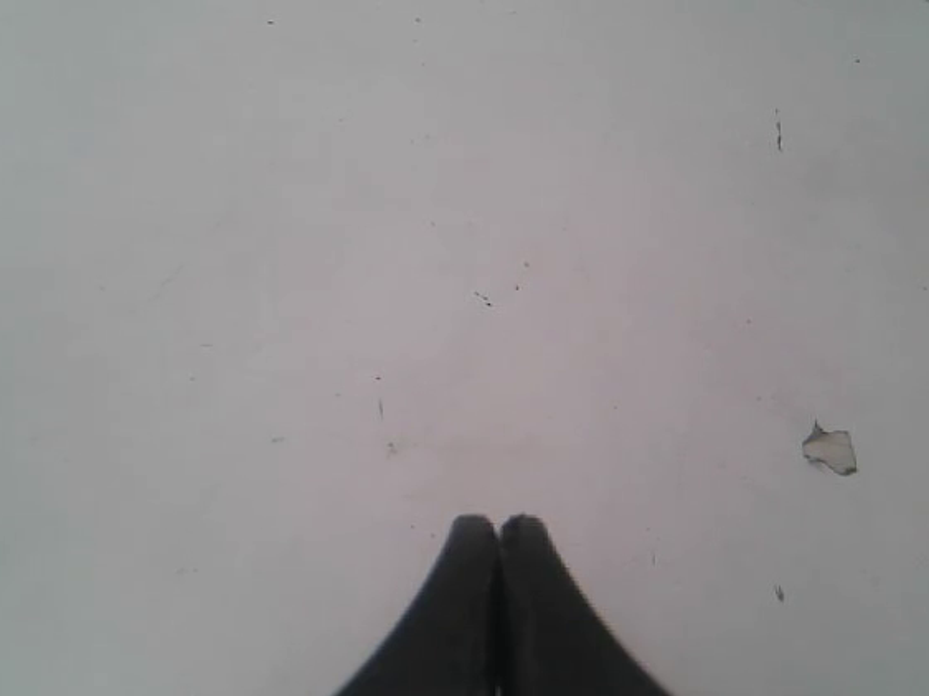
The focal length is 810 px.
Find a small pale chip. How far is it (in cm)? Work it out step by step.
Pixel: (829, 447)
Edge pixels: (805, 437), (856, 458)
Size in pixels = sqrt((856 - 805)^2 + (458 - 437)^2) = 55 px
Real size ≈ 2.0 cm
Depth = focal length * real size / size in pixels = 810 * 2.0 / 55 = 29.5 cm
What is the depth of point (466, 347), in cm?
30.4
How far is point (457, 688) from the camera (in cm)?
7.4
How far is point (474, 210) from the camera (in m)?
0.358
